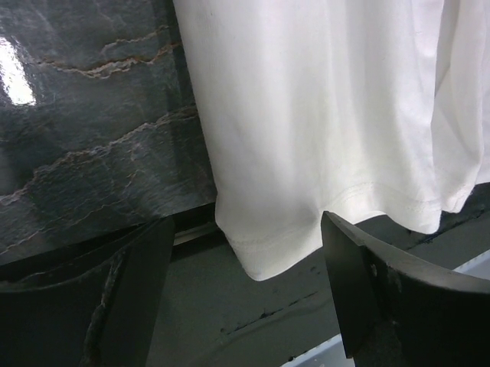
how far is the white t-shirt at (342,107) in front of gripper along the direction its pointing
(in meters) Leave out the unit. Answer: 0.040
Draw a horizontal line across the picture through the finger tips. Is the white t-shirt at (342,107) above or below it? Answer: above
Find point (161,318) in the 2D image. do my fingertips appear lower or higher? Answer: higher
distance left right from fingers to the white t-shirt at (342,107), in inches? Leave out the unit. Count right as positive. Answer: 1.8
